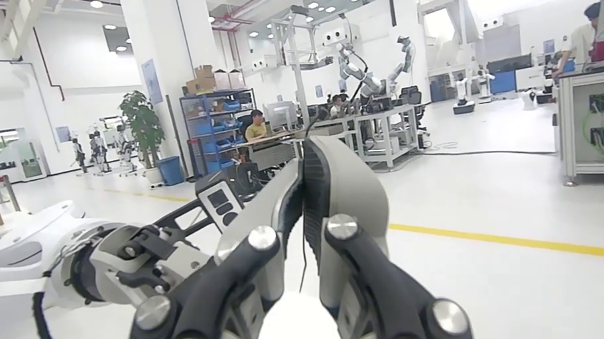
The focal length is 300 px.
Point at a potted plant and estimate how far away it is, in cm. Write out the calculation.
Pixel: (144, 124)
Edges: (130, 92), (158, 162)
Apparent size = sqrt((158 - 130)**2 + (162 - 92)**2) = 75 px
Actual size ~ 136.3 cm
Depth = focal length * actual size / apparent size = 300 * 136.3 / 75 = 545.2 cm
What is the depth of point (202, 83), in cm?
509.8
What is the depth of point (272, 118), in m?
4.580
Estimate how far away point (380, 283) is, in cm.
7.3
